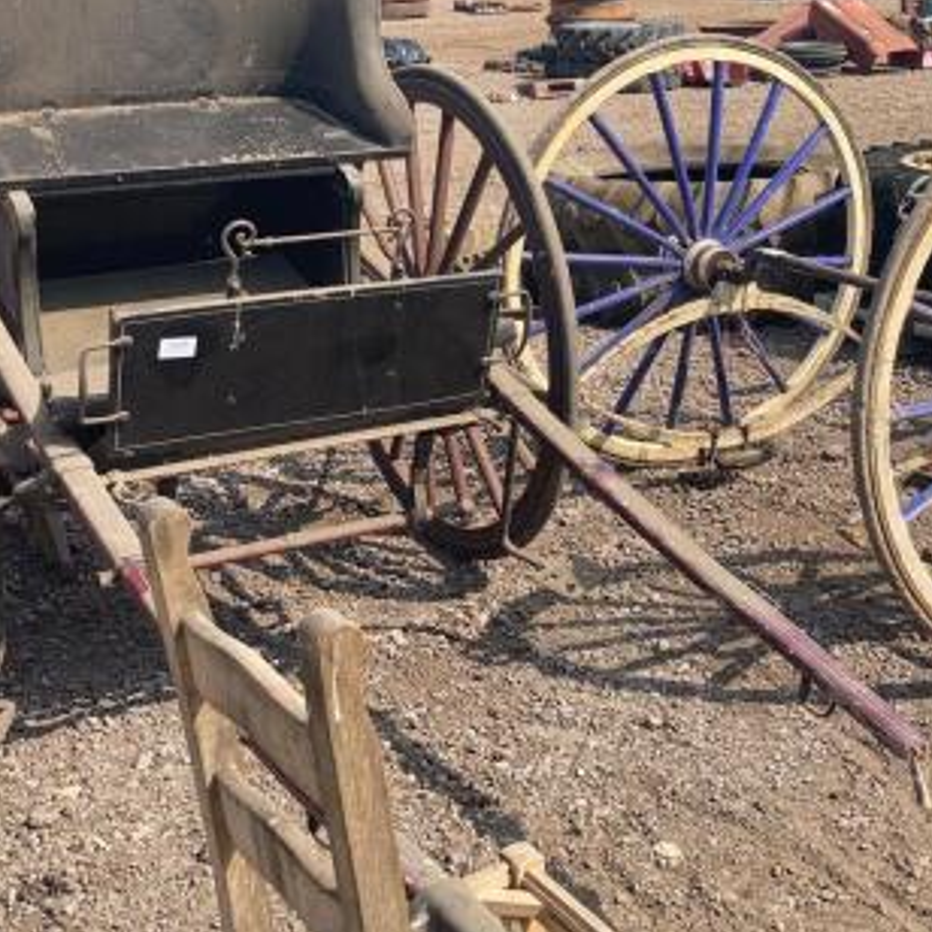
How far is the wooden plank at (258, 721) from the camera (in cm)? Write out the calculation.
Opposite edges: (179, 627), (319, 779)
Real size: about 27.3 cm
Size in the image = sqrt((319 - 179)^2 + (779 - 627)^2) = 207 px
Focal length: about 1650 px
Depth = focal length * real size / size in the image = 1650 * 27.3 / 207 = 217.6 cm
